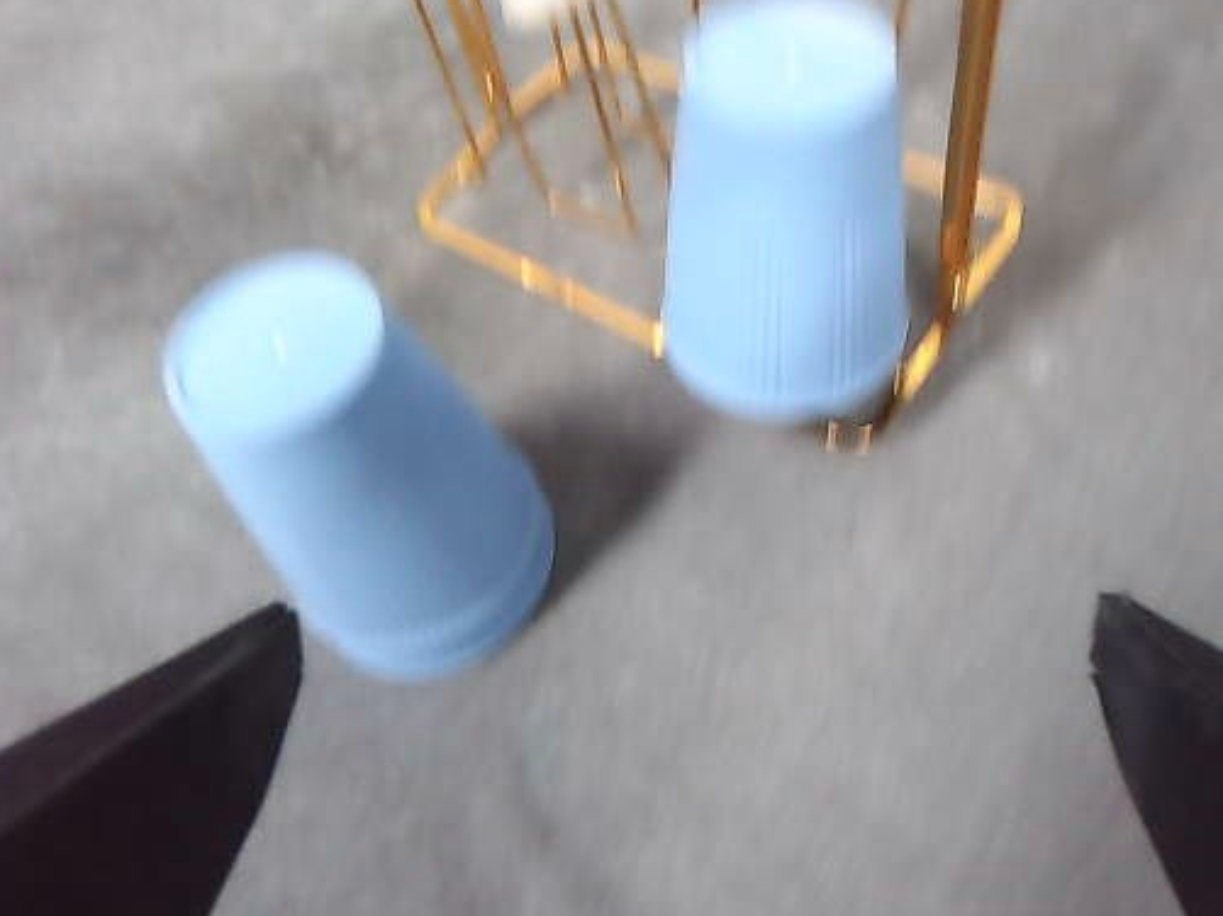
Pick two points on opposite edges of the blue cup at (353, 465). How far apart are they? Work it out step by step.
True size ≈ 6.7 cm
Edge pixels: (251, 530), (463, 397)
Apparent size = √((463 - 251)² + (530 - 397)²) = 250 px
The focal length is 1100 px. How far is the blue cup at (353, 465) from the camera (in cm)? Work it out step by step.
Depth = focal length × true size / apparent size = 1100 × 6.7 / 250 = 29.5 cm
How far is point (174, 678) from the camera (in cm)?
10.2
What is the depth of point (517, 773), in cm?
33.4
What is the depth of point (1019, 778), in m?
0.313
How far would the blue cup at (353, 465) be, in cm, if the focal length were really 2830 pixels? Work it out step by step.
Depth = focal length × true size / apparent size = 2830 × 6.7 / 250 = 75.8 cm
